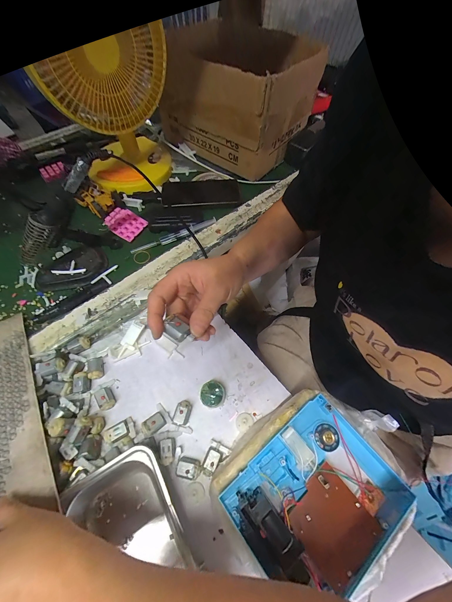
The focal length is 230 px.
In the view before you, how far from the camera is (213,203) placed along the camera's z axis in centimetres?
50.2

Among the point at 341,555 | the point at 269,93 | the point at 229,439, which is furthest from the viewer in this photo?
the point at 269,93

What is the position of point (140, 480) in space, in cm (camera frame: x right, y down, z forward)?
(-10.2, 21.4, 27.7)

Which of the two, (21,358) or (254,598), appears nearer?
(254,598)

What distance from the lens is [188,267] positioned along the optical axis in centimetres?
25.6

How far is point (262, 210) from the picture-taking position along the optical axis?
0.49m

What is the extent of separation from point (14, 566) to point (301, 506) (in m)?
0.24

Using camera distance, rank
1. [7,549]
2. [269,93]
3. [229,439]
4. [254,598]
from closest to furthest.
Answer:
[254,598] < [7,549] < [229,439] < [269,93]

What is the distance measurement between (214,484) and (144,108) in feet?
2.00

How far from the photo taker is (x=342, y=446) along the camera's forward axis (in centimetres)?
27.1

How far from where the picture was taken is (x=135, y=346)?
1.175 ft

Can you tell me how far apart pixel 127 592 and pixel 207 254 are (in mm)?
410

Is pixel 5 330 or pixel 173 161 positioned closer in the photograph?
pixel 5 330

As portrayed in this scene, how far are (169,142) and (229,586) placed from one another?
2.636 ft

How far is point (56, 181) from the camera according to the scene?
1.860ft

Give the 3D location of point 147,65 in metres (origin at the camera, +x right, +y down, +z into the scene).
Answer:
(-0.161, -0.484, 0.477)

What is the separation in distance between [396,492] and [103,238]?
0.58 m

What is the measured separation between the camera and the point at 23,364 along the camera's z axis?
32.0 cm

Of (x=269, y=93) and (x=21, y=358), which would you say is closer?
(x=21, y=358)

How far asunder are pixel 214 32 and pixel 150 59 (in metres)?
0.22

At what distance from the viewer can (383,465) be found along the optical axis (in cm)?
26.2

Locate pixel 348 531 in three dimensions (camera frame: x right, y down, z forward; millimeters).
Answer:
(124, 233, 235)

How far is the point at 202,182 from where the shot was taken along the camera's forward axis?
1.772 ft
